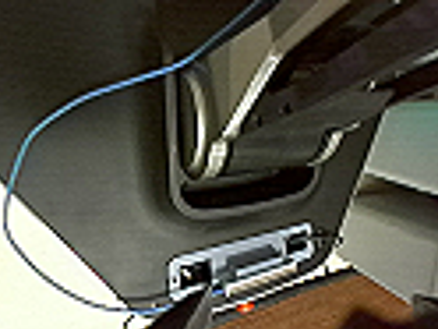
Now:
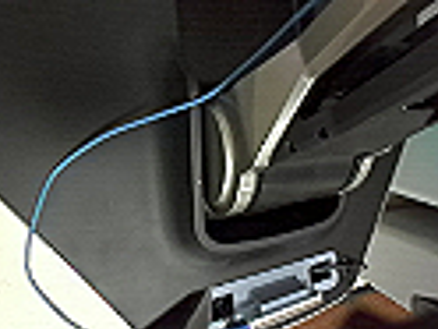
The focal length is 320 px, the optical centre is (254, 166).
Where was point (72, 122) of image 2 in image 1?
[49, 85]
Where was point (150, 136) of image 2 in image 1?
[126, 100]
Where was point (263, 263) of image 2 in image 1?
[239, 231]
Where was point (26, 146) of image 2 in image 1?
[3, 108]
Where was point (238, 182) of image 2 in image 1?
[210, 147]
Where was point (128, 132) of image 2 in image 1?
[105, 98]
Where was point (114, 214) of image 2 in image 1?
[92, 177]
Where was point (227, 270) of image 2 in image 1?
[205, 236]
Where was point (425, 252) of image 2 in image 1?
[403, 232]
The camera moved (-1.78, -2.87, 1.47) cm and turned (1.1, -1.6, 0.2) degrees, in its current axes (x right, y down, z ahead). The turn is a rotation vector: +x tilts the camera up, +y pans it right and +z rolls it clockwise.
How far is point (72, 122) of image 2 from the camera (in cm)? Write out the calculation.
Match in image 1: (49, 85)
Lens distortion: small
With the camera's turn undone = (49, 85) rotated by (-1.1, 1.6, -0.2) degrees = (62, 94)
Parallax in y = 94 - 122 = -28 px
Pixels from centre = 94 - 166 = -72 px
Depth = (focal length · move down - pixels from centre · move ahead) / parallax = (320 · (-2.87) - (-72) · 1.47) / (-28) = (-918.4 - (-105.84)) / (-28) = -812.56 / (-28) = 29.0 cm
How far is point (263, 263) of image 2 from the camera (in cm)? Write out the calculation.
Match in image 1: (239, 231)
Lens distortion: small
With the camera's turn undone = (239, 231) rotated by (-1.1, 1.6, -0.2) degrees = (248, 237)
Parallax in y = 237 - 263 = -26 px
Pixels from centre = 237 - 166 = 71 px
Depth = (focal length · move down - pixels from centre · move ahead) / parallax = (320 · (-2.87) - 71 · 1.47) / (-26) = (-918.4 - 104.37) / (-26) = -1022.77 / (-26) = 39.3 cm
